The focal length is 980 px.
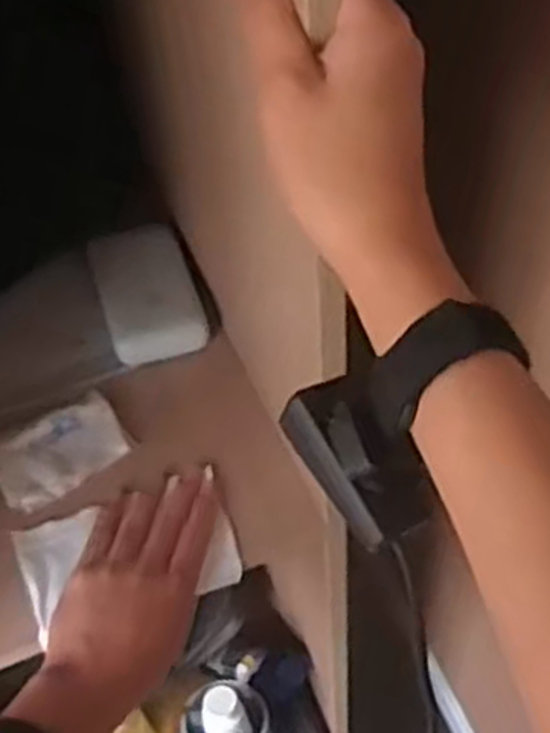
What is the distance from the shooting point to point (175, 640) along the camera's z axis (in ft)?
2.062

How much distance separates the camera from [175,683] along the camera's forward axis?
1051mm

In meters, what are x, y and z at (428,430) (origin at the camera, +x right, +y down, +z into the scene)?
(0.056, 0.024, 0.351)

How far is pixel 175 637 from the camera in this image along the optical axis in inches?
24.80

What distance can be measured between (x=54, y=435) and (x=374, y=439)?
0.411m

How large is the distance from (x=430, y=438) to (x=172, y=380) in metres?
0.431

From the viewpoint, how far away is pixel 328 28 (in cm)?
38.4

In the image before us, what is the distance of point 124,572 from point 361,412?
31.4 centimetres

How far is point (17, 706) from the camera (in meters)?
0.565

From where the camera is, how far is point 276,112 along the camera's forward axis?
380 mm

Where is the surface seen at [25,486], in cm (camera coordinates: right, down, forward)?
(-17.2, 8.6, 70.1)

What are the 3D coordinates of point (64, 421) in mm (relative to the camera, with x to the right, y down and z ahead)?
(-151, 43, 739)

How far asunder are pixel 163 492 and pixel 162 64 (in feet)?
1.107

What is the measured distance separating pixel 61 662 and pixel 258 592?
18.17 inches

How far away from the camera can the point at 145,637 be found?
0.606 m

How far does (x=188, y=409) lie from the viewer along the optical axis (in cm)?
73.9

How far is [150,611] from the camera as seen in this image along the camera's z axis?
617mm

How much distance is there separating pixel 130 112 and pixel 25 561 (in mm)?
362
